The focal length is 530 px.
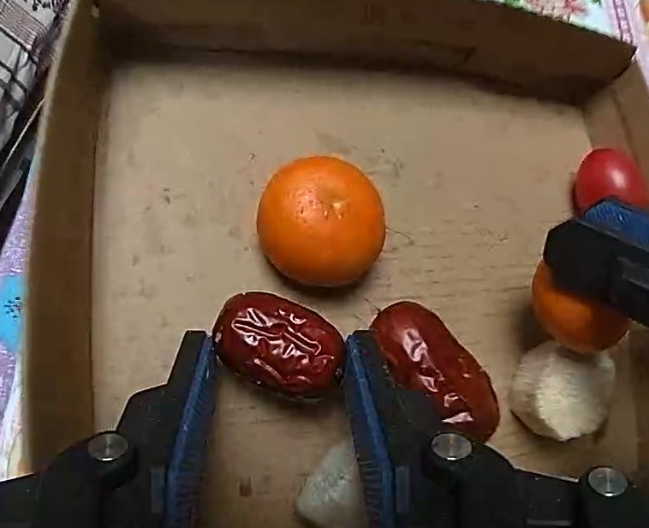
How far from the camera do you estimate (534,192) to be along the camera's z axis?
18.5 centimetres

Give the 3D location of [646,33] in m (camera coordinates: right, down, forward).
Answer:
(0.189, -0.125, 0.242)

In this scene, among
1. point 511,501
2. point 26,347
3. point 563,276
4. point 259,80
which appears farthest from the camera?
point 259,80

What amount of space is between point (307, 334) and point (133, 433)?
1.84 inches

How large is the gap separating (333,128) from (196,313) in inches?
2.85

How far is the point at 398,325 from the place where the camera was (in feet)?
0.429

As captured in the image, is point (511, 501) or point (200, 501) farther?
point (200, 501)

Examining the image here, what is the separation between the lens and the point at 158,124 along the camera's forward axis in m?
0.147

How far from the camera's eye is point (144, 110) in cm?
14.7

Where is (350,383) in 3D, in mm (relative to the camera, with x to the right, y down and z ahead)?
(6, 26, 111)

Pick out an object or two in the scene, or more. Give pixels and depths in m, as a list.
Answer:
- cardboard box (348, 14): 0.149 m
- held date (275, 345): 0.116 m
- loose orange (319, 221): 0.128 m

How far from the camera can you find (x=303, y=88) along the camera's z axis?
16.4 centimetres

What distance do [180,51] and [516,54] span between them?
0.120 meters

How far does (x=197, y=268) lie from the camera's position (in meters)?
0.142

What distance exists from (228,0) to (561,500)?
145mm

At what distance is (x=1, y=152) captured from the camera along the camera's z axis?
15.01 inches

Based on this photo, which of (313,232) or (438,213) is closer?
(313,232)

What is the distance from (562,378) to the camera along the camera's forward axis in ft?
0.475
